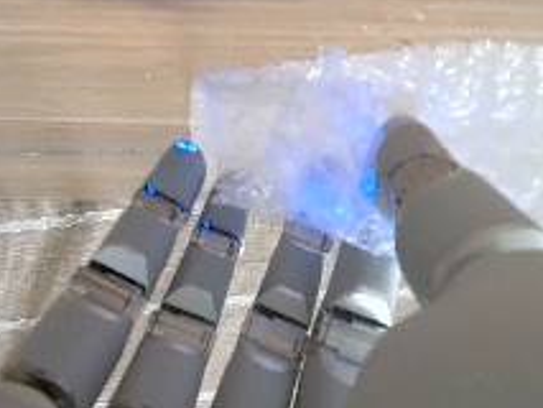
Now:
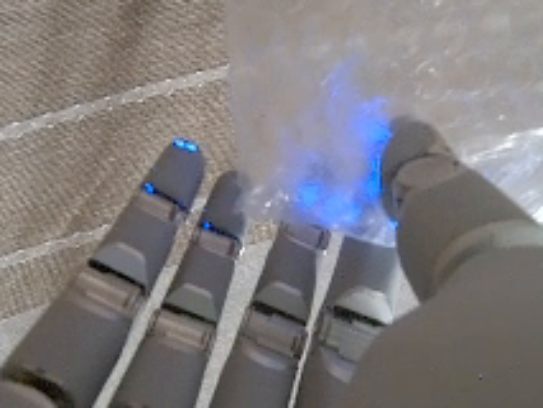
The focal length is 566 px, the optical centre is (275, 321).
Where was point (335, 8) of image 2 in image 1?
hidden
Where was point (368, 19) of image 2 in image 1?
hidden
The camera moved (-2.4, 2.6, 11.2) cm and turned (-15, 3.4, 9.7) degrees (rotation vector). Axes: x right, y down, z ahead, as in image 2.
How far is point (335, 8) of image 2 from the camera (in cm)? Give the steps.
Match in image 1: hidden, so can't triangulate
Depth ~ 12.7 cm
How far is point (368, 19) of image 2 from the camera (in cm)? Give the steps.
Match in image 1: hidden, so can't triangulate
Depth ~ 12.7 cm
